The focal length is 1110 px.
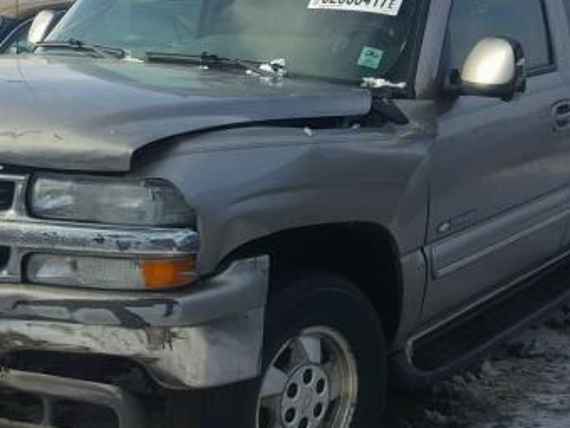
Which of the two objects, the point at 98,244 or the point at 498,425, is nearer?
the point at 98,244

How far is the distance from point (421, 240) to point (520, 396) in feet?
4.04

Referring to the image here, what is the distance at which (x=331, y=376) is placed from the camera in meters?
3.62

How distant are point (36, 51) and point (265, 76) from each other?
1.18 metres

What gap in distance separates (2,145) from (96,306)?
1.64 feet

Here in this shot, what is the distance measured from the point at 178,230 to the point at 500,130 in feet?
6.06

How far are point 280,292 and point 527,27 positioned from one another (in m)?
2.03

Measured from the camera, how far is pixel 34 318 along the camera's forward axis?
285 centimetres

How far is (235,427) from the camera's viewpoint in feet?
10.2

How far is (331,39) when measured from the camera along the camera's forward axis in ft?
13.0

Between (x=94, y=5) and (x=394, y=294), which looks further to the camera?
(x=94, y=5)

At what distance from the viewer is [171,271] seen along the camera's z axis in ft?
9.36

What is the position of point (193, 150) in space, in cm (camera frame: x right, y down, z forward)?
(-24, -17, 295)

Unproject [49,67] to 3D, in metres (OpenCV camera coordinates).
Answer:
(-0.81, -0.50, 3.77)

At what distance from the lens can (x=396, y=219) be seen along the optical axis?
12.1 ft

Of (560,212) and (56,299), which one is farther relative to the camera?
(560,212)

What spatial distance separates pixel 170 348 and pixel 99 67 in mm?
1329

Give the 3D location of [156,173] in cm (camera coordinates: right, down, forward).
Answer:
(-33, -10, 286)

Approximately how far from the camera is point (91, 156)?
112 inches

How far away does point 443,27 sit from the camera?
4014mm

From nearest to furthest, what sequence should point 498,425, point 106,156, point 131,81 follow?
1. point 106,156
2. point 131,81
3. point 498,425

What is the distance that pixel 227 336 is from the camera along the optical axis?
2936 mm

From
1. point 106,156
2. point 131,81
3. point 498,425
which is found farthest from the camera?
point 498,425
